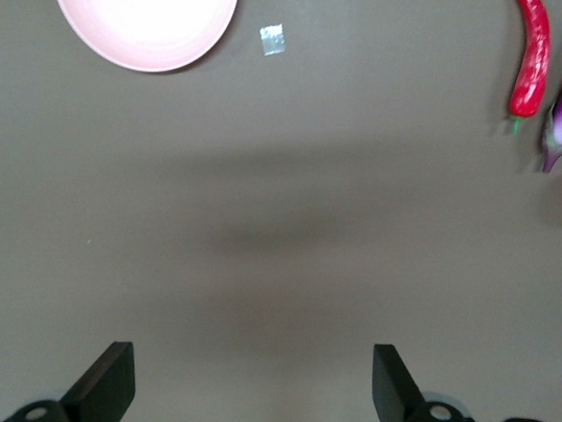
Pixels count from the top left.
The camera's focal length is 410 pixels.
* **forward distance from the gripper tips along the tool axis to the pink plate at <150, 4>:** 12 in
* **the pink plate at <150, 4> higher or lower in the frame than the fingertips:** higher
